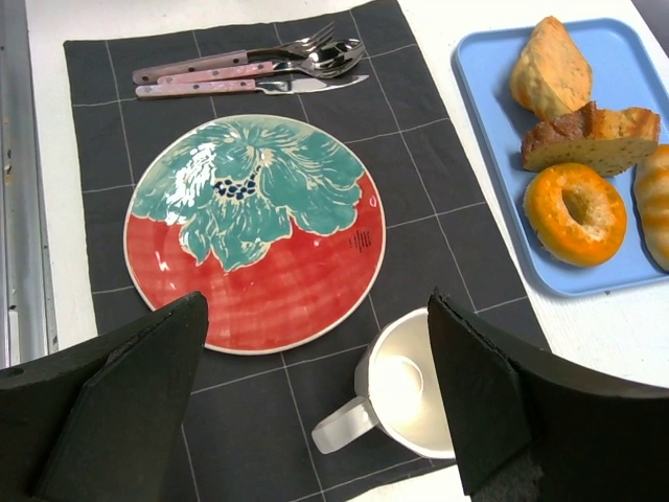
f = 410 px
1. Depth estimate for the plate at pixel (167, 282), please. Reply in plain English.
The plate at pixel (167, 282) appears at a camera distance of 33.2 centimetres.
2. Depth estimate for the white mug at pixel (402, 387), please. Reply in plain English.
The white mug at pixel (402, 387) appears at a camera distance of 32.7 centimetres.
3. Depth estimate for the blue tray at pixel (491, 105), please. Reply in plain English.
The blue tray at pixel (491, 105) appears at a camera distance of 43.5 centimetres.
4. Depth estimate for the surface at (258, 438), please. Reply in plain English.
The surface at (258, 438) appears at a camera distance of 31.4 centimetres.
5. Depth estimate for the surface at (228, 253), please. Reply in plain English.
The surface at (228, 253) appears at a camera distance of 35.2 centimetres.
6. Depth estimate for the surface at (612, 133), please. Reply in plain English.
The surface at (612, 133) appears at a camera distance of 34.2 centimetres.
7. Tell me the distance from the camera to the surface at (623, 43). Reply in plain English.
In camera coordinates, the surface at (623, 43) has a depth of 47.4 centimetres.
